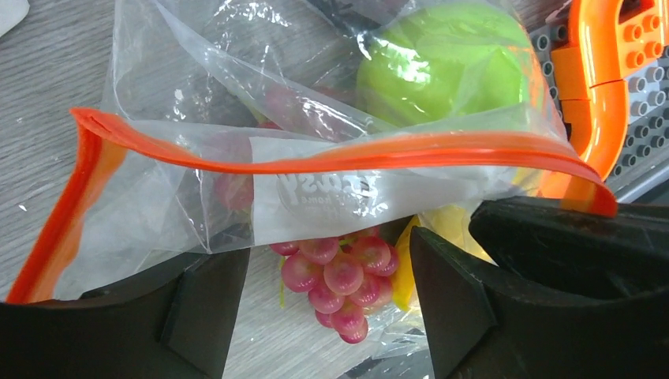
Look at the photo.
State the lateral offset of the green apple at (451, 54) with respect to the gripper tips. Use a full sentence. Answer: The left-right offset of the green apple at (451, 54) with respect to the end effector is 46 millimeters right.
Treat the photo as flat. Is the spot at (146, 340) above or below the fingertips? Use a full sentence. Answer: In the photo, the spot at (146, 340) is below the fingertips.
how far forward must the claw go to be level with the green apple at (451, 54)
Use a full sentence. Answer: The along-axis distance from the fingertips to the green apple at (451, 54) works out to 35 millimeters.
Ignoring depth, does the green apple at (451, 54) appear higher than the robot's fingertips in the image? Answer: Yes.
